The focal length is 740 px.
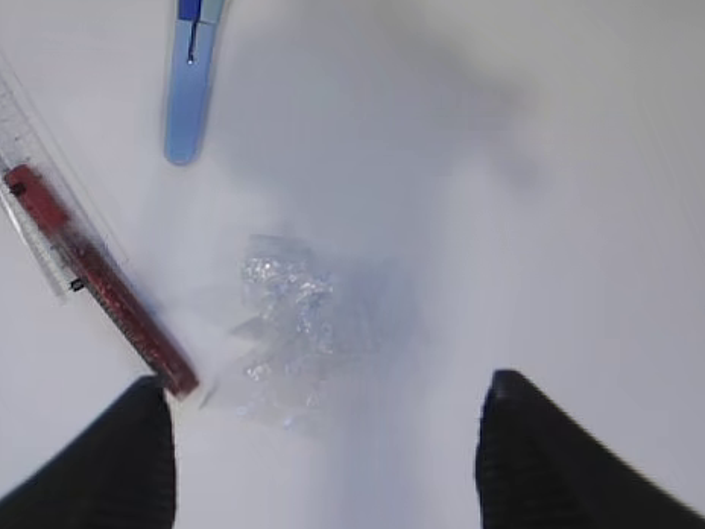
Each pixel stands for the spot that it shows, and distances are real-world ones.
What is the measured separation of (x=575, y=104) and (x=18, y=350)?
294 millimetres

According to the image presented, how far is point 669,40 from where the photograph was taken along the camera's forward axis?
15.16 inches

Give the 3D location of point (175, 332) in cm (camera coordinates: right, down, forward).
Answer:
(-8.4, 3.2, 35.3)

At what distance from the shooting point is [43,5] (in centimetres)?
34.1

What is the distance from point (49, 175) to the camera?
34.1 centimetres

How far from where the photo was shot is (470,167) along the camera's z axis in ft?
1.22

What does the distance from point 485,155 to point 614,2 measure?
0.10m

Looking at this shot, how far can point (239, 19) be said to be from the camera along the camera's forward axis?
35.4cm

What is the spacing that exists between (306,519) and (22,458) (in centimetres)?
13.5

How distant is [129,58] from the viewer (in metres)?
0.35

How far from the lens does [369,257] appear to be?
14.41 inches

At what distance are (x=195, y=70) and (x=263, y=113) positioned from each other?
0.123 ft

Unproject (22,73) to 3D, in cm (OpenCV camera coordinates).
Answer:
(-15.3, -8.8, 34.0)

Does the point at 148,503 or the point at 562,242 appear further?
the point at 562,242

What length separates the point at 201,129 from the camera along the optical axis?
35.3 cm

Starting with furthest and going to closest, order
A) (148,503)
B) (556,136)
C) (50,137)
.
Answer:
(556,136) → (50,137) → (148,503)

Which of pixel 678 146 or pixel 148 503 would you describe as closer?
pixel 148 503

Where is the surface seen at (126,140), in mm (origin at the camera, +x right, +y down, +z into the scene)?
(-107, -59, 348)

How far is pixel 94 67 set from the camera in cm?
34.5

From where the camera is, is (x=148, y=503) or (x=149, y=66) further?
(x=149, y=66)

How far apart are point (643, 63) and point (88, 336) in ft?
1.00

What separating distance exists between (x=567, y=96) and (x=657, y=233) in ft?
0.27

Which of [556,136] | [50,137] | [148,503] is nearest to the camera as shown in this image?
[148,503]
